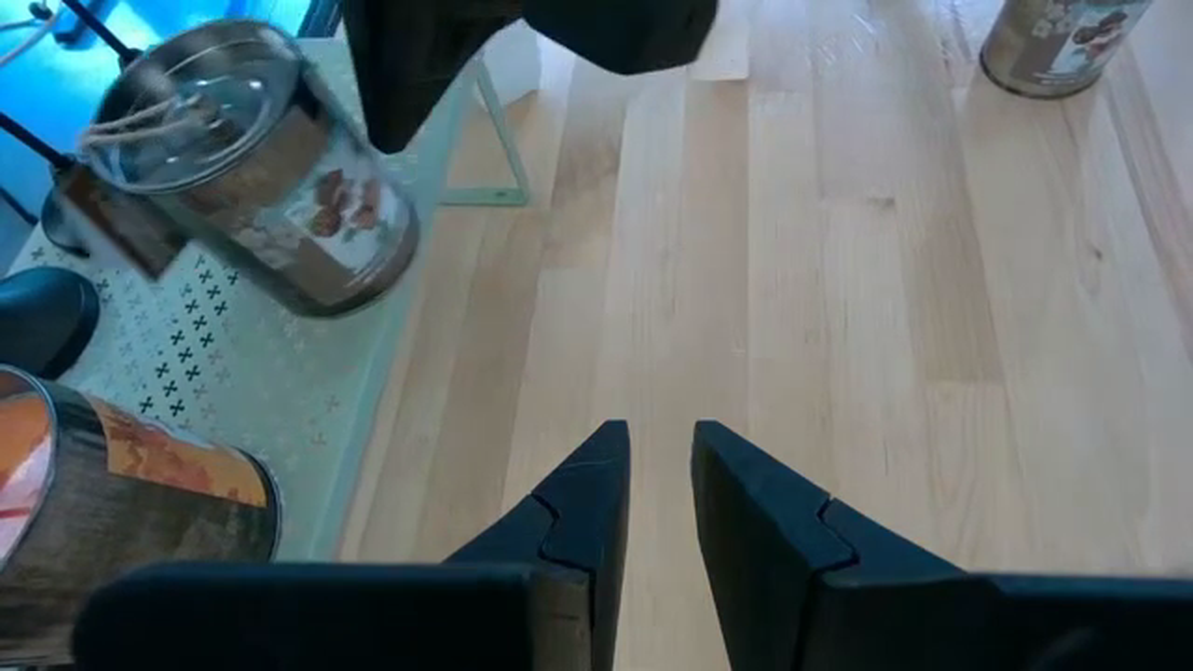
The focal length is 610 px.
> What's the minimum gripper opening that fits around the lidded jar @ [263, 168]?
7 centimetres
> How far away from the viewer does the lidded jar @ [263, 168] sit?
20 centimetres
